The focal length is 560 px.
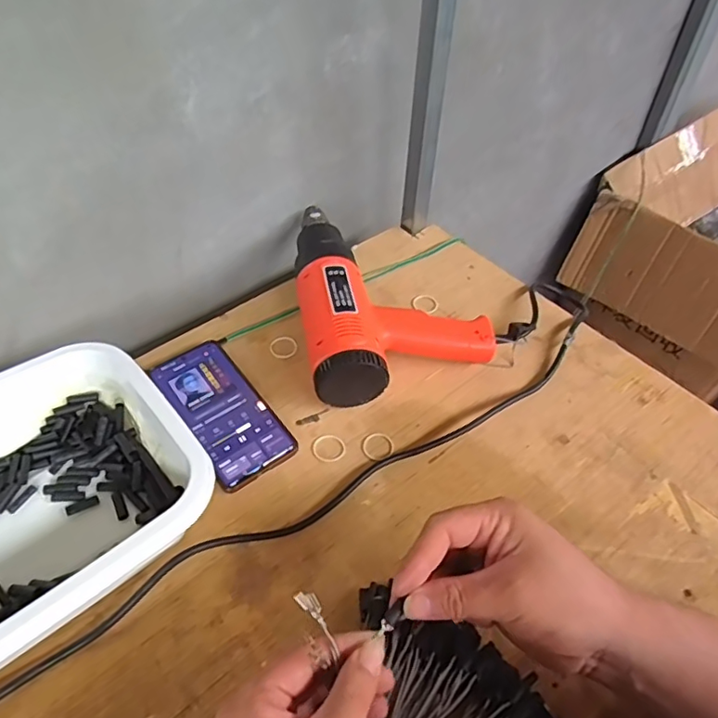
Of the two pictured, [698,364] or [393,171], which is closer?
[393,171]

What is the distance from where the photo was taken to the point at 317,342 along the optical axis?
1.710 ft

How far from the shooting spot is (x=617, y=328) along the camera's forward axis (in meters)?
1.30

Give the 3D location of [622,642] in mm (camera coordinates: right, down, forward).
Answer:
(149, 160, 315)

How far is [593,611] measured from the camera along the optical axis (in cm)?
31.4

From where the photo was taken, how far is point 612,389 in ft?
1.85

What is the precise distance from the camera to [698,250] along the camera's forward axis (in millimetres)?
1100

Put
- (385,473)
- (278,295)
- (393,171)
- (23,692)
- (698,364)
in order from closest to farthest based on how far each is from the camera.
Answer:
(23,692) < (385,473) < (278,295) < (393,171) < (698,364)

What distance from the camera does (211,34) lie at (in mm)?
514

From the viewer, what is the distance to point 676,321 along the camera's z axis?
1.17 metres

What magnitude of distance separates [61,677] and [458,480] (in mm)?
335

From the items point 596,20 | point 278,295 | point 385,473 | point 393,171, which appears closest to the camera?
point 385,473

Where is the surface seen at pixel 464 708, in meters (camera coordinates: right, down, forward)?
(0.071, 0.234, 0.374)

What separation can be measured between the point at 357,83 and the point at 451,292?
0.27 metres

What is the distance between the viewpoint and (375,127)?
0.71m

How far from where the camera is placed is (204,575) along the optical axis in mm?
436

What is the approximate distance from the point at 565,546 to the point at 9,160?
518 millimetres

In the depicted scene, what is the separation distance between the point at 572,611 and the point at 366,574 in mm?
169

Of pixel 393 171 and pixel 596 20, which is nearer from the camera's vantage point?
pixel 393 171

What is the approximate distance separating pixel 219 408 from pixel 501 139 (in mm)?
681

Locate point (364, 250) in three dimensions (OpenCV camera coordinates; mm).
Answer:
(7, -139, 711)

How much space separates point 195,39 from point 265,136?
12.6cm
